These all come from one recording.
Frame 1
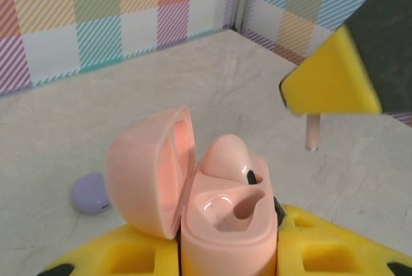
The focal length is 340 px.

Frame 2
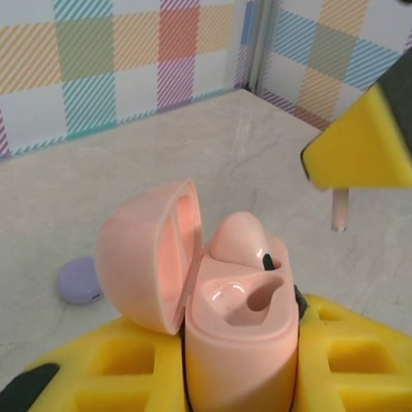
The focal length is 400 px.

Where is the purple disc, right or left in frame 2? left
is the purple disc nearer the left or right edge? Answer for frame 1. left
